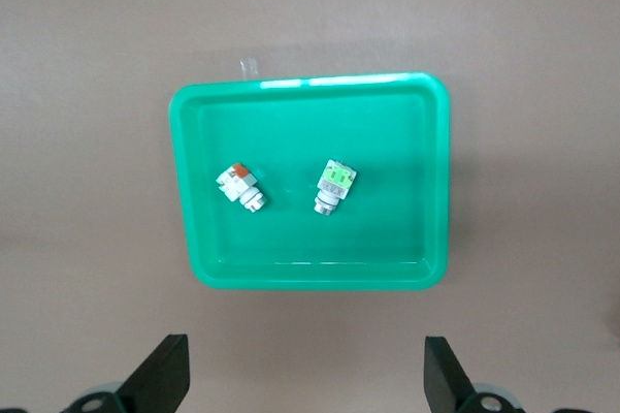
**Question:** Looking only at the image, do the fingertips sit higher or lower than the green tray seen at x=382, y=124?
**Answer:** lower

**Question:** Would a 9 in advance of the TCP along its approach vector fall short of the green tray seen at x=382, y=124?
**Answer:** yes

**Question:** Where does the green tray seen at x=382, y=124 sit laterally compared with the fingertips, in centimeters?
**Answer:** right 6.9 cm

